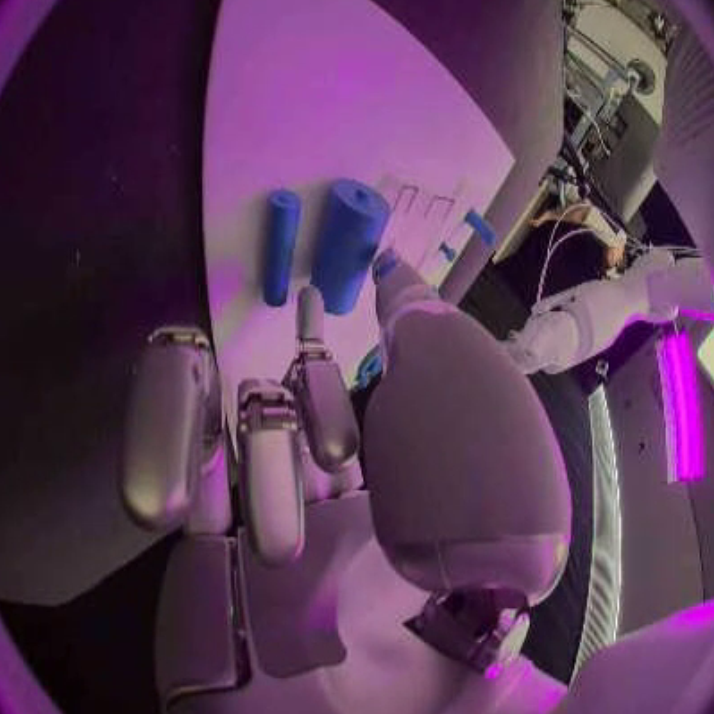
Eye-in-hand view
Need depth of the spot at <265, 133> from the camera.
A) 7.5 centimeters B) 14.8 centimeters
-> A
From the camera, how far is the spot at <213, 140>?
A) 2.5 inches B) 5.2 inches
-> A
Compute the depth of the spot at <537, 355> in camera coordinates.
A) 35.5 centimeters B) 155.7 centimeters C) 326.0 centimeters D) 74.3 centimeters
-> A
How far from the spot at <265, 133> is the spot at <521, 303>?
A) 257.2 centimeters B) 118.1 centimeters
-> A
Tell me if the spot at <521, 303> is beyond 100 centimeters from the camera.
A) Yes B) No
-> A
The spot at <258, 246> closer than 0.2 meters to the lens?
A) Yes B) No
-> A
